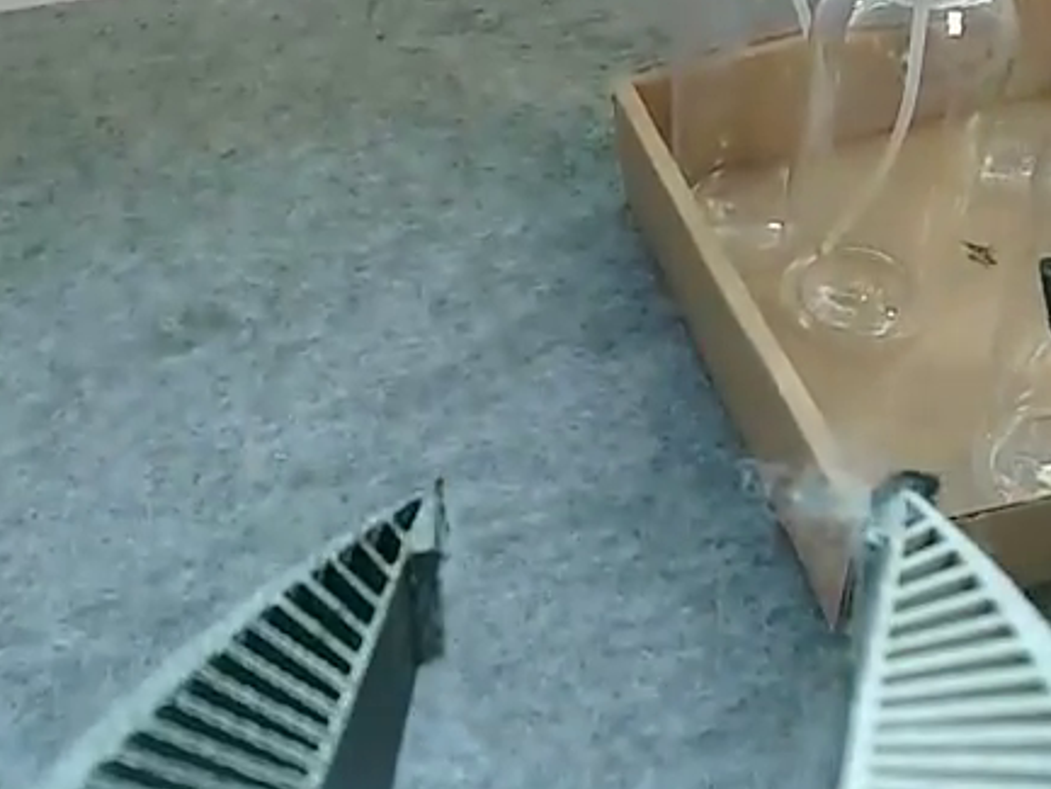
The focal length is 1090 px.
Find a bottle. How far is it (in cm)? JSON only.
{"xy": [913, 40], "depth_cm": 22.0}
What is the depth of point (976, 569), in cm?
10.5
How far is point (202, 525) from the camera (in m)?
0.271
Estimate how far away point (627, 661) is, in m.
0.233
